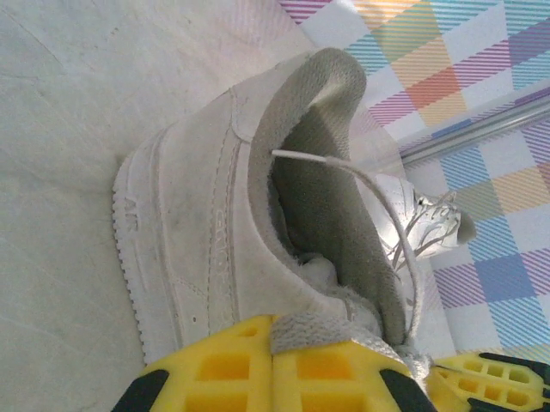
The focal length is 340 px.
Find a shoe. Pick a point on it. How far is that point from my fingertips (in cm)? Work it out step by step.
Where the fingertips would meet: pixel (272, 334), depth ≈ 9.3 cm
Shoe: pixel (209, 261), depth ≈ 12.4 cm
Forward = object depth − fingertip depth = 12.4 − 9.3 = 3.1 cm
Right of the fingertips ≈ -2.3 cm
Down from the fingertips ≈ -1.5 cm
Distance = √(forward² + right² + down²) = √(3.1² + (-2.3)² + (-1.5)²) = 4.1 cm
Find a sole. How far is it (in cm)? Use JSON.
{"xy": [136, 209], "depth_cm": 14.8}
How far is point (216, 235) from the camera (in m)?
0.119
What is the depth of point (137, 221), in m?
0.148
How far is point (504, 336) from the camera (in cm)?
67.8
